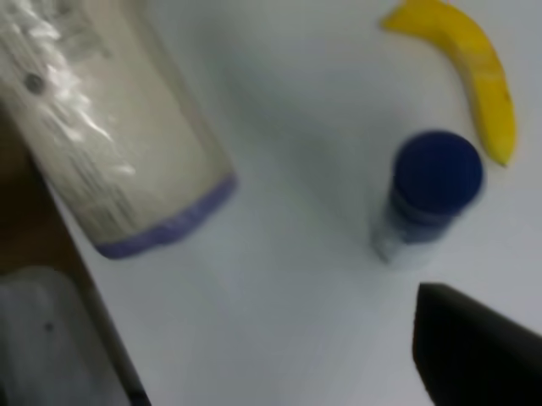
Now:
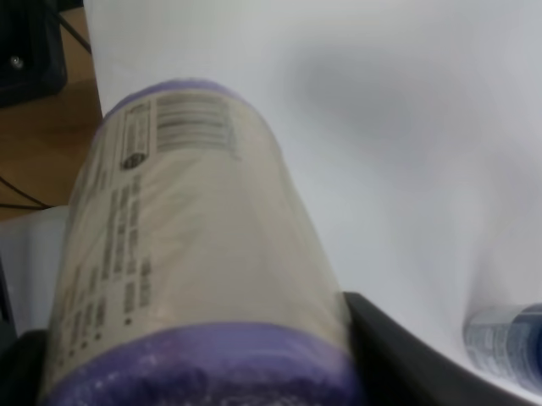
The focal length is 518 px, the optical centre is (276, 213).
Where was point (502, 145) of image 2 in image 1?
[372, 102]
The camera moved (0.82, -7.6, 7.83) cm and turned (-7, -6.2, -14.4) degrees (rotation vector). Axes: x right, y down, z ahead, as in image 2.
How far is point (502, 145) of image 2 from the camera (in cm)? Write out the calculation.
Match in image 1: (372, 102)
Lens distortion: small
Without the rotation = (372, 102) rotated by (7, 6.2, 14.4) degrees = (470, 67)
Shift in y = 67 - 145 = -78 px
Pixels from centre = 67 - 213 = -146 px
Depth = (focal length * move down - pixels from centre * move ahead) / shift = (518 * (-7.6) - (-146) * 7.83) / (-78) = (-3936.8 - (-1143.18)) / (-78) = -2793.62 / (-78) = 35.8 cm
